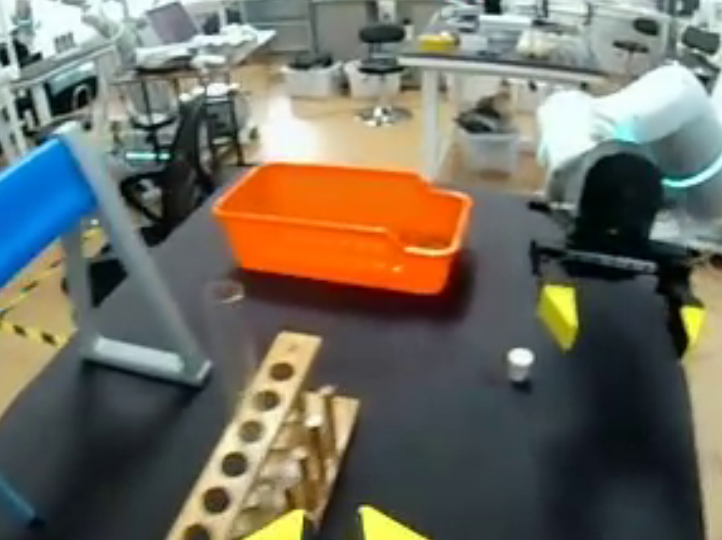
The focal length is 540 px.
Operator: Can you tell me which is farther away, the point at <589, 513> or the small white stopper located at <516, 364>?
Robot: the small white stopper located at <516, 364>
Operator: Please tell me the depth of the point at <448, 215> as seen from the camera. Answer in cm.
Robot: ~68 cm
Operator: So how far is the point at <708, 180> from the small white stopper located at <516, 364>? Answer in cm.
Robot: ~28 cm
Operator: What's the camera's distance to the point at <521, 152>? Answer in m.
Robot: ~2.84 m
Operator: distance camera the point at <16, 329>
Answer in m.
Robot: ~1.81 m
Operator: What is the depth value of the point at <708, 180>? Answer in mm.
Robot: ~466 mm
